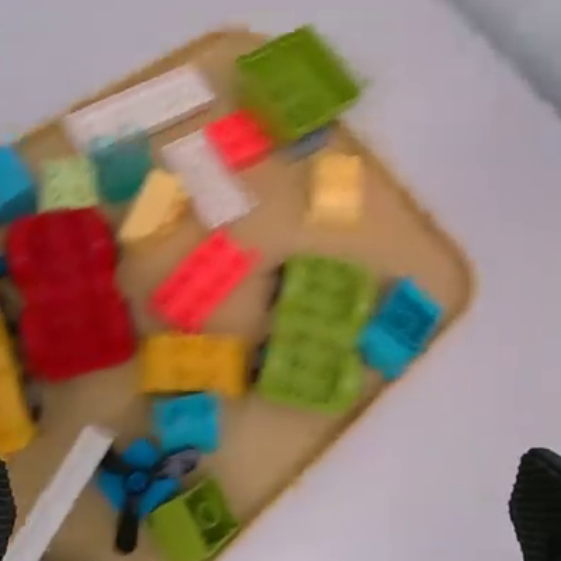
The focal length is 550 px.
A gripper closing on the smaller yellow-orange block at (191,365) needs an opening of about 3.2 centimetres.
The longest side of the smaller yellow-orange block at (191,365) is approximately 6.1 centimetres.
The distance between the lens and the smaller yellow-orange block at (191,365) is 31.0 centimetres.
